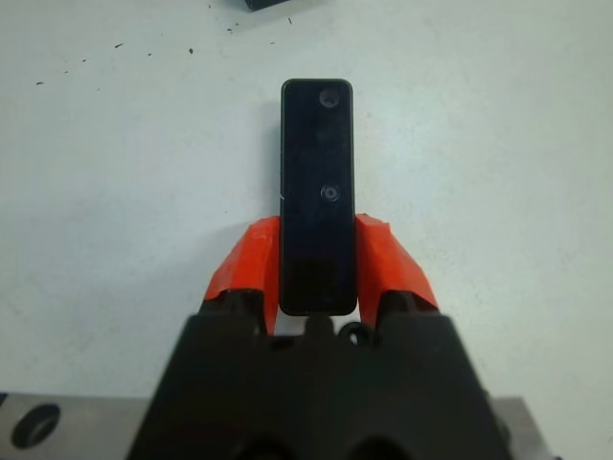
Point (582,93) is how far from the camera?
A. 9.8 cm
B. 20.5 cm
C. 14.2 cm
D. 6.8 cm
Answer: C
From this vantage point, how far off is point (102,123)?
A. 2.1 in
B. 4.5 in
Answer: B
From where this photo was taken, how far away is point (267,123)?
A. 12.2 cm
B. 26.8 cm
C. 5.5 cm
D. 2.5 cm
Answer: A
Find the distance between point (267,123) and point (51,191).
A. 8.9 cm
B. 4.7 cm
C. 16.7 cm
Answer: A
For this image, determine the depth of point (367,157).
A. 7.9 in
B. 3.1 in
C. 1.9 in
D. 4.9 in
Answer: D
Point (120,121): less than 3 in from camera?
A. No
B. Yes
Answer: A
